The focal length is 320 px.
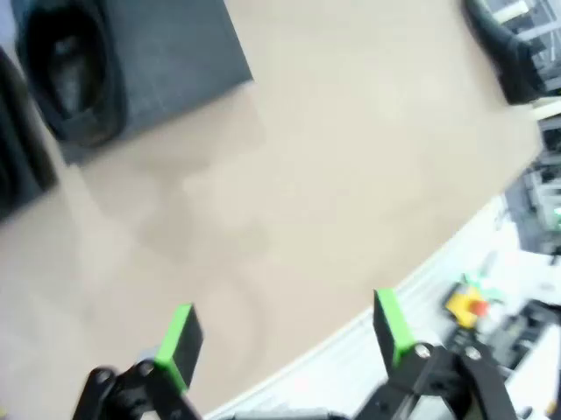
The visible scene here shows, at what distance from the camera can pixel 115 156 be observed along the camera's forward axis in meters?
0.330

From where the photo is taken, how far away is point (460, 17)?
483mm

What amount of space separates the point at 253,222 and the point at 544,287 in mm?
657

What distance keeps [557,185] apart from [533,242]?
1.682 feet

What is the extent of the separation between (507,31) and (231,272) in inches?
26.18

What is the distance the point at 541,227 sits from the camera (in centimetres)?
204.6

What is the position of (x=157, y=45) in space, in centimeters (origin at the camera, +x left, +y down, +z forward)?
(12.1, -16.5, 26.5)

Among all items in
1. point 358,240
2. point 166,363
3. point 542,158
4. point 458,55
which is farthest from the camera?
point 542,158

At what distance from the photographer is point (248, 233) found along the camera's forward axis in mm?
383

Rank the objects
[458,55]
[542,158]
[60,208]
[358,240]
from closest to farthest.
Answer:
[60,208] → [358,240] → [458,55] → [542,158]

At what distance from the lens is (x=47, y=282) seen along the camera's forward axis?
305 mm

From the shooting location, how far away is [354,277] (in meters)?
0.433

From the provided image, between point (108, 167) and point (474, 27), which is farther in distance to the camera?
point (474, 27)

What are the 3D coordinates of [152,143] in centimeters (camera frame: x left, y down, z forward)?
(14.9, -8.2, 34.3)

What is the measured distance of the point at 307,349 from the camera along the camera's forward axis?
41.5 centimetres

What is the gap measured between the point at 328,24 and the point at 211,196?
29.4cm

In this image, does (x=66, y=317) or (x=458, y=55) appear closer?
(x=66, y=317)

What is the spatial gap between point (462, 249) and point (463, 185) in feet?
0.848

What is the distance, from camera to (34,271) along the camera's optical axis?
0.983ft

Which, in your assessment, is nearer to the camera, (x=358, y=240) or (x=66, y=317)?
(x=66, y=317)

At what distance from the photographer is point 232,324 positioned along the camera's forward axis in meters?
0.381

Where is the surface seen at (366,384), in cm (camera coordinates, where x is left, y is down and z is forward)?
(-18.8, 37.4, 61.9)

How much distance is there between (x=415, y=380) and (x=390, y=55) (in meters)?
0.480
